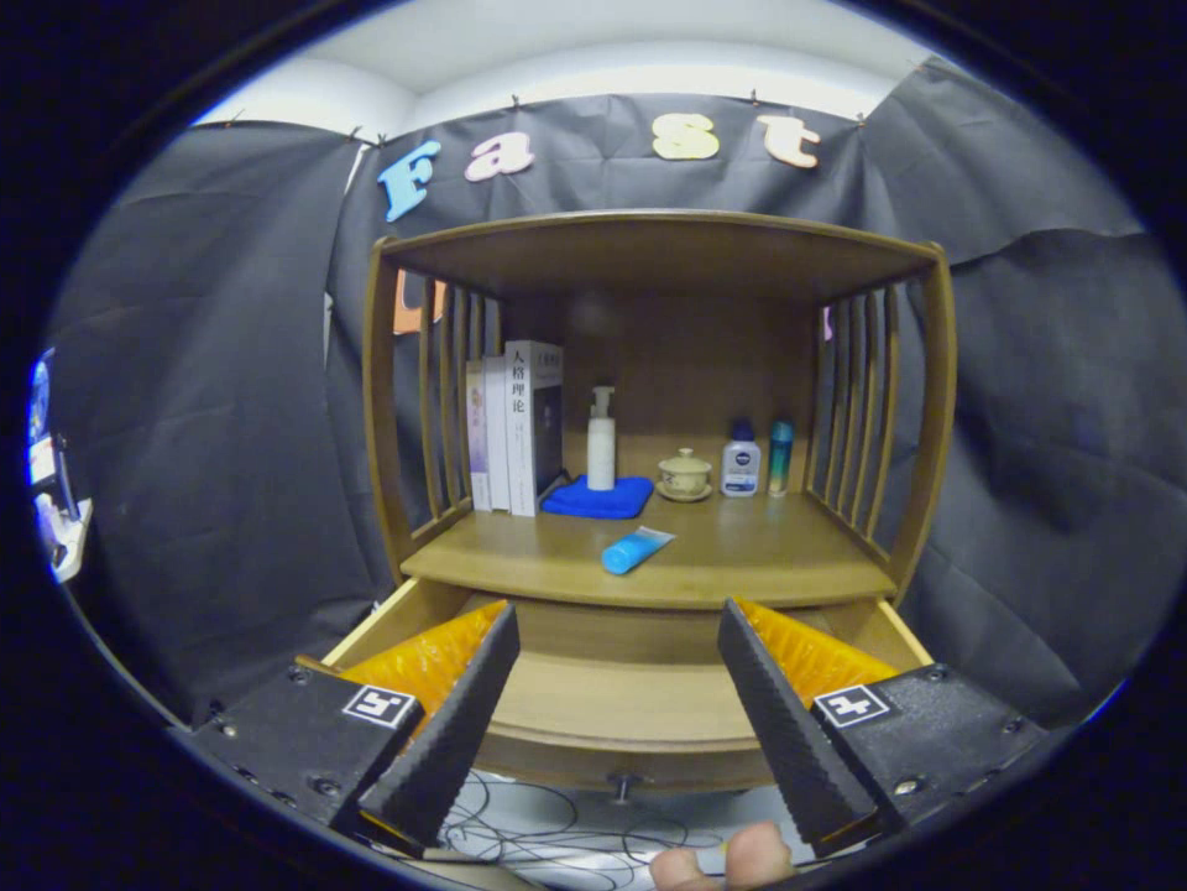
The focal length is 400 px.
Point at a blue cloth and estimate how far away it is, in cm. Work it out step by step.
Pixel: (573, 499)
Edge pixels: (549, 495), (647, 499)
Size in the image = √((647 - 549)² + (499 - 495)²) = 98 px
True size ≈ 13.9 cm
Depth = focal length · true size / size in the image = 400 · 13.9 / 98 = 56.7 cm
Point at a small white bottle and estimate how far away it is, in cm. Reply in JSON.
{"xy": [743, 456], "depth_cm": 60.7}
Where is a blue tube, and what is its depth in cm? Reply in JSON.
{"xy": [633, 548], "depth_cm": 38.5}
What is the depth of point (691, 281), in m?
0.491
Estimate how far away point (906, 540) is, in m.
0.308
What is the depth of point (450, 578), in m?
0.353
